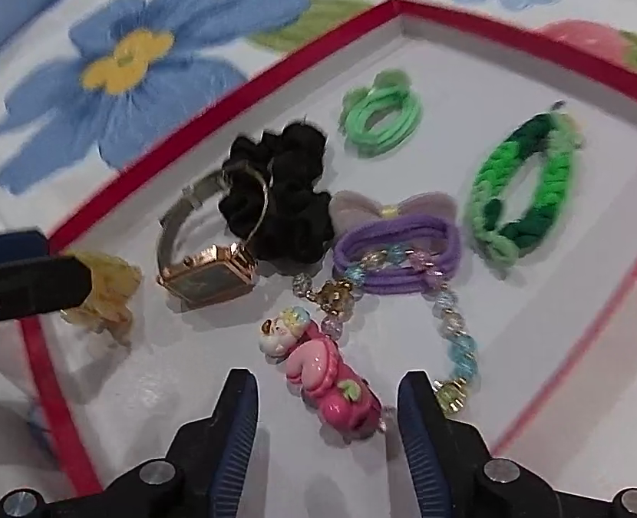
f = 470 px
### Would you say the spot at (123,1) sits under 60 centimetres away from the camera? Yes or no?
Yes.

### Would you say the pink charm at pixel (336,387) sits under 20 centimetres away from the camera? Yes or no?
Yes.

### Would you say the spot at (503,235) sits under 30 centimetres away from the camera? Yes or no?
Yes.

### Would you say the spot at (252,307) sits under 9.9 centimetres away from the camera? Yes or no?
No.

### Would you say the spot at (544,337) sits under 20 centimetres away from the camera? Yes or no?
Yes.

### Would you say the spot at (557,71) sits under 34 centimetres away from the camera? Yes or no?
Yes.

